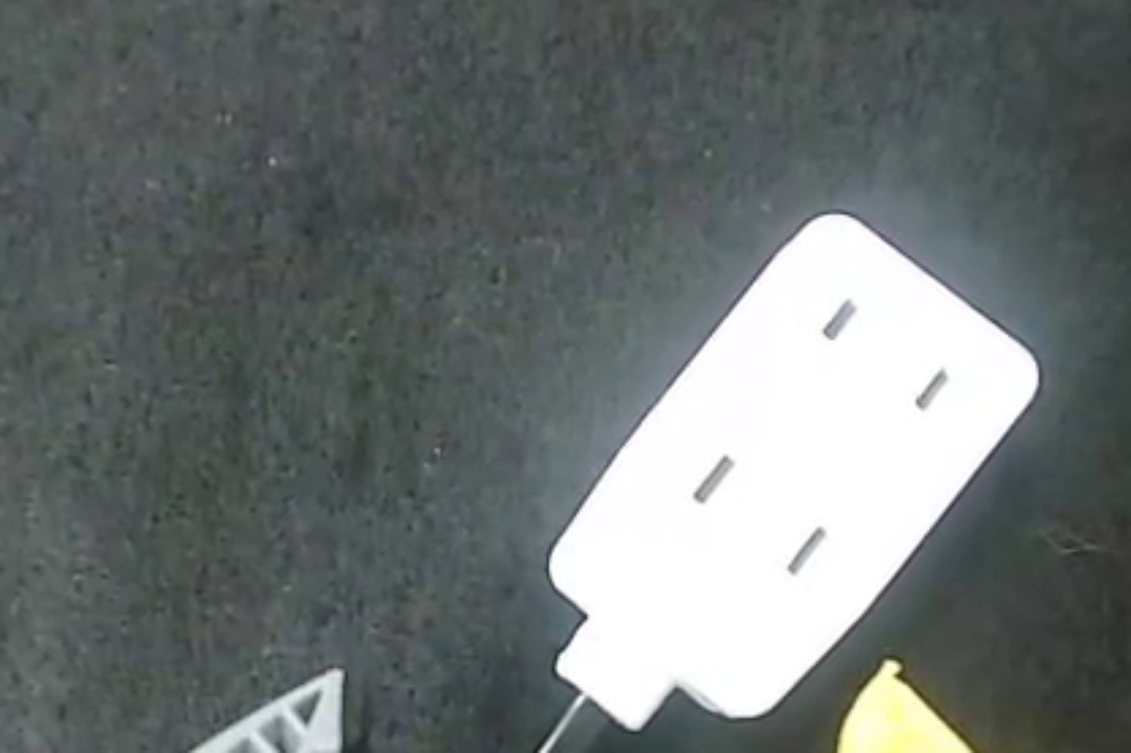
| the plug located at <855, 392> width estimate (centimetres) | 3.0 |
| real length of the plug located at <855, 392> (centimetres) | 5.6 |
